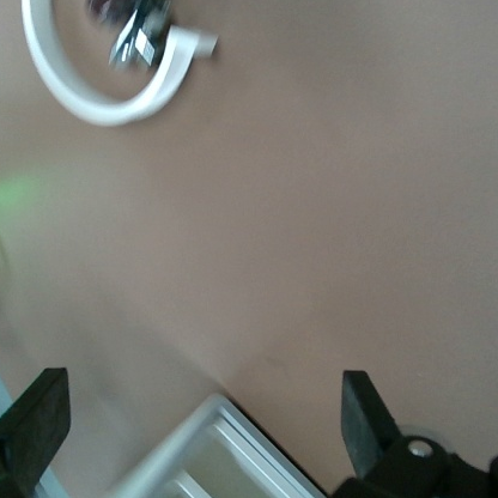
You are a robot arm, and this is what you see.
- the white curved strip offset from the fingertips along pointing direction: 244 millimetres
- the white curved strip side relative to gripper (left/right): left
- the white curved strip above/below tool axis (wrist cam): up: 148 millimetres
